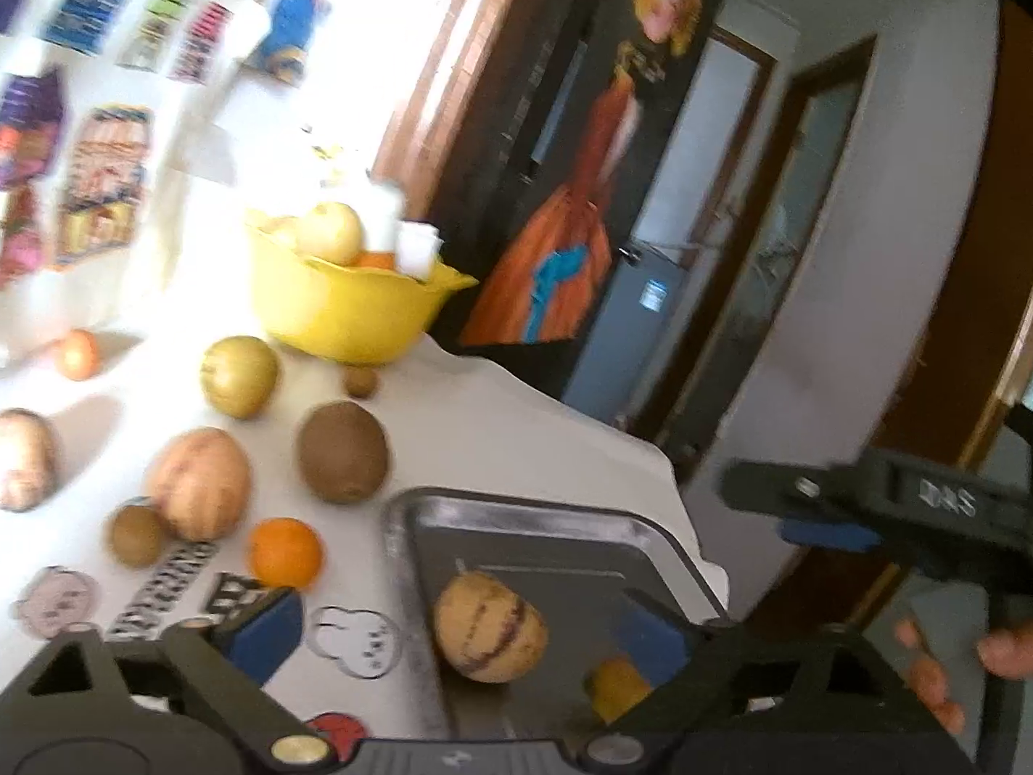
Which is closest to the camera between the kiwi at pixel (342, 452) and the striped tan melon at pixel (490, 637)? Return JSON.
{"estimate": "striped tan melon"}
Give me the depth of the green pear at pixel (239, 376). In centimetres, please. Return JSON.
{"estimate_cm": 30.7}
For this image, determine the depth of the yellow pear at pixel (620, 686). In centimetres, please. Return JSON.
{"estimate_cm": 21.3}
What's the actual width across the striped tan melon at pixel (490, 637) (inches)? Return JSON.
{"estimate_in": 1.9}
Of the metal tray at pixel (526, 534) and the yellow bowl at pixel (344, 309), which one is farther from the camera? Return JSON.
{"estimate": "yellow bowl"}
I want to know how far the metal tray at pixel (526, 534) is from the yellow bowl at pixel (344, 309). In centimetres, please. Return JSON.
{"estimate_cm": 22.0}
